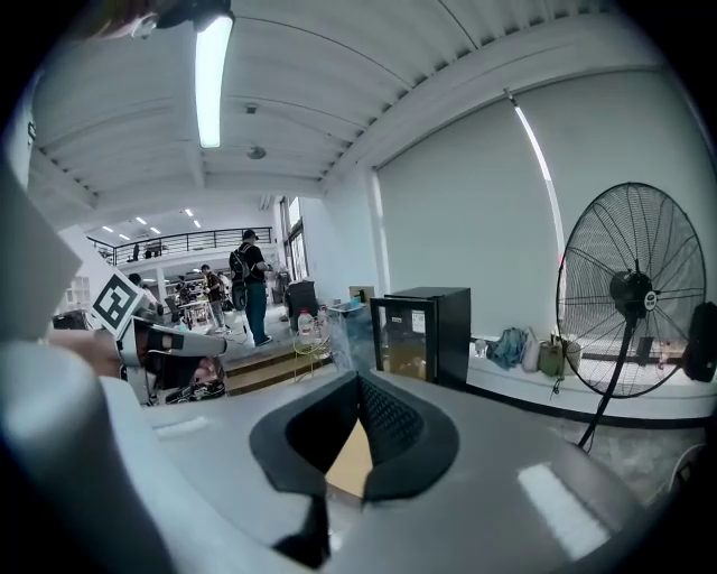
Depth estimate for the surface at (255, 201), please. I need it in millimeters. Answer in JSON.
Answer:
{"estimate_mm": 5070}
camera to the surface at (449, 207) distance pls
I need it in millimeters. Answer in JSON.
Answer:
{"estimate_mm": 1380}
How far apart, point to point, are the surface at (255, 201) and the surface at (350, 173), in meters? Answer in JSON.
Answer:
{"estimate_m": 4.742}
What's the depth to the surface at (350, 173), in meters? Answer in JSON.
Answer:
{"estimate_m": 2.159}
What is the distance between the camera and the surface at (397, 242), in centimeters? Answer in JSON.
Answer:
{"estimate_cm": 196.9}
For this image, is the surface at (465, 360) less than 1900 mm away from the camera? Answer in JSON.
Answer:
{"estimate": true}
